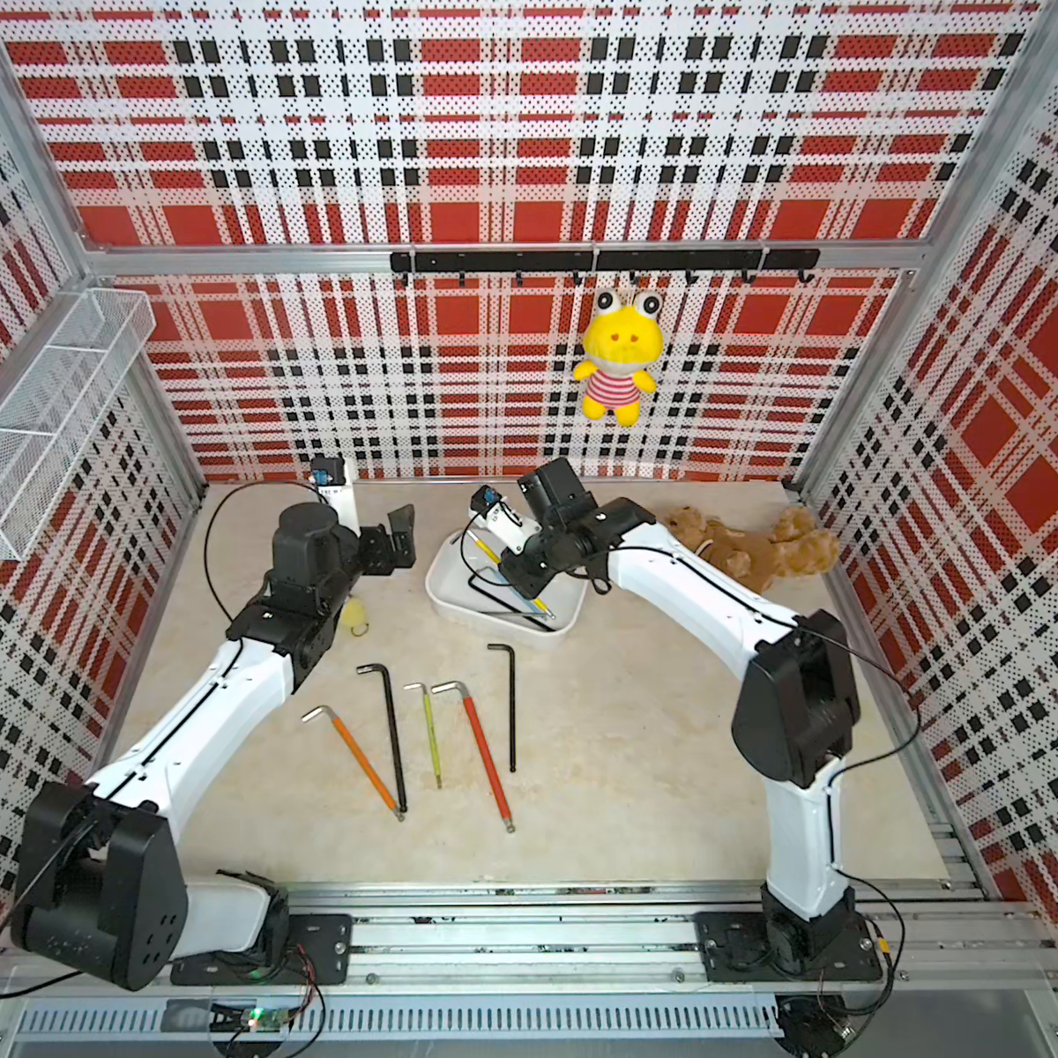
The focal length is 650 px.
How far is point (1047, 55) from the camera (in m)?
0.73
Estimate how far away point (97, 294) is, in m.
0.91
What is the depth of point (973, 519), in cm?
86.6
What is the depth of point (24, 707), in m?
0.81
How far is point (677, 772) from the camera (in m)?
0.91
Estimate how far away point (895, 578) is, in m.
1.03
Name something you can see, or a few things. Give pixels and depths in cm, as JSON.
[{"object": "thin black hex key", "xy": [511, 754], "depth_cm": 90.4}, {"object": "red handled hex key", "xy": [482, 742], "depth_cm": 91.0}, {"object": "green circuit board", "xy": [264, 1017], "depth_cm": 70.3}, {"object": "orange handled hex key", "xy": [351, 743], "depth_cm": 91.7}, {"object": "black hook rail", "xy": [743, 261], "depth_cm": 90.1}, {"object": "long black hex key", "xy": [399, 783], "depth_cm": 87.5}]
